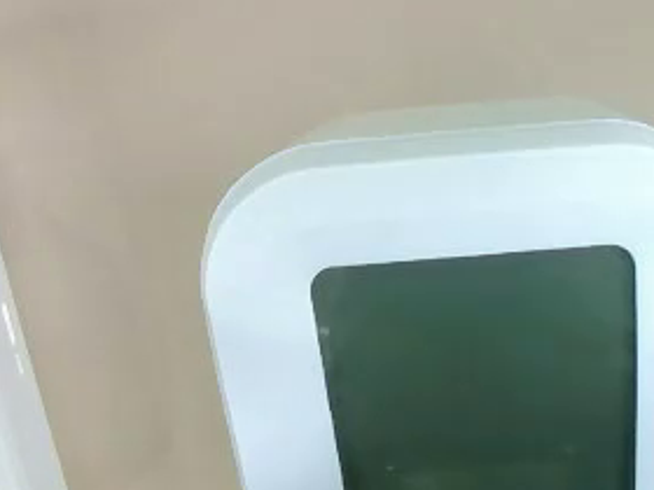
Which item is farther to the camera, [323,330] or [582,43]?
[582,43]

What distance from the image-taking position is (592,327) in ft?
0.342

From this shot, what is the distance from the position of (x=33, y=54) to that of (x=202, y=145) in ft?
0.385

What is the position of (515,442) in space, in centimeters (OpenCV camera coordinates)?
(2.5, 2.7, 11.0)

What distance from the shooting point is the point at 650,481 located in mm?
110

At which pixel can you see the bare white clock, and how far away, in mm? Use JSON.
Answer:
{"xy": [477, 456], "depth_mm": 112}

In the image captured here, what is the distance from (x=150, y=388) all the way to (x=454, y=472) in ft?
1.262

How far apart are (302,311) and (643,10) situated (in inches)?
15.22

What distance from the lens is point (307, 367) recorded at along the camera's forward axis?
11.0 centimetres

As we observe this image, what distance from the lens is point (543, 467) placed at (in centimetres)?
11.1

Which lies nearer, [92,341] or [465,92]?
[465,92]

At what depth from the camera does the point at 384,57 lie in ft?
1.455

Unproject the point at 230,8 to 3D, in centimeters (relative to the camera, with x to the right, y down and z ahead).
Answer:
(-5.5, -12.9, 45.0)

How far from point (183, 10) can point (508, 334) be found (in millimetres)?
390

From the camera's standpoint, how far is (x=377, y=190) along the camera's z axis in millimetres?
102

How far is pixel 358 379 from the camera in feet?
0.361

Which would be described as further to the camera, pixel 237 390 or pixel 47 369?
pixel 47 369

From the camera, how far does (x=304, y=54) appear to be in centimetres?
44.8
